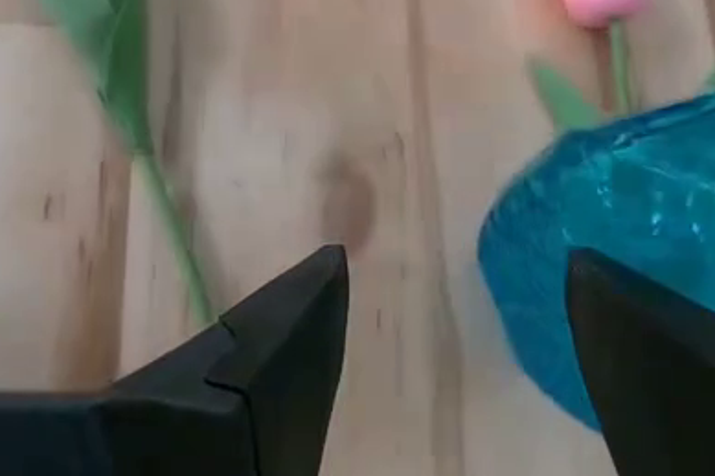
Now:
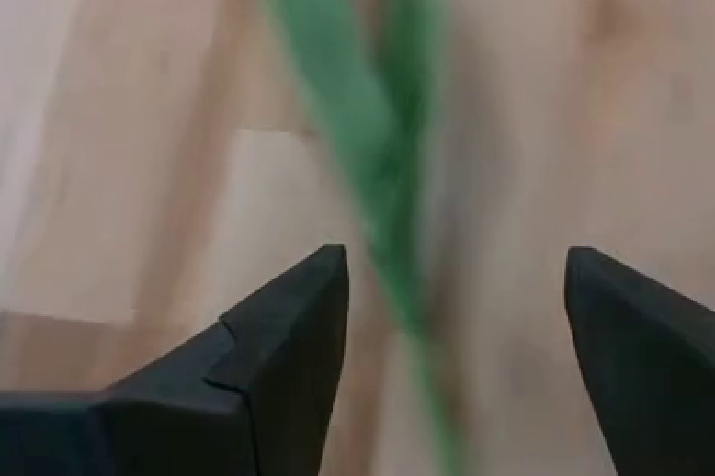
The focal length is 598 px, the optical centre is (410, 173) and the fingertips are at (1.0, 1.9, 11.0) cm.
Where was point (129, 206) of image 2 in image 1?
out of view
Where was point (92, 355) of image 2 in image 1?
out of view
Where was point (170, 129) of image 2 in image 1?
out of view
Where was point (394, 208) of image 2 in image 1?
[113, 57]
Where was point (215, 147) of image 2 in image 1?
out of view
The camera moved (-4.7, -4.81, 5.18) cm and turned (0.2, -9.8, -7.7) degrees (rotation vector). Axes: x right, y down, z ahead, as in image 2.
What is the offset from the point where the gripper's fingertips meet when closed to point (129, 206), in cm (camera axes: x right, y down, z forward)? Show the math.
Match in image 1: out of view, so can't triangulate
Depth by eye ≈ 13.8 cm
Right of the camera = (x - centre x) * depth / focal length = (129 - 410) * 13.8 / 598 = -6.5 cm
Down from the camera = (y - centre y) * depth / focal length = (206 - 173) * 13.8 / 598 = 0.8 cm
Offset = (right, down, depth) - fingertips = (-6.5, 0.8, 13.8) - (1.0, 1.9, 11.0) = (-7.5, -1.1, 2.8) cm
Between the fingers? no
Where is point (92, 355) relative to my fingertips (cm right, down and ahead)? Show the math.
Match in image 1: out of view, so can't triangulate
Depth by eye ≈ 13.0 cm
Right of the camera = (x - centre x) * depth / focal length = (92 - 410) * 13.0 / 598 = -6.9 cm
Down from the camera = (y - centre y) * depth / focal length = (355 - 173) * 13.0 / 598 = 4.0 cm
Offset = (right, down, depth) - fingertips = (-6.9, 4.0, 13.0) - (1.0, 1.9, 11.0) = (-7.9, 2.1, 2.0) cm
Between the fingers? no
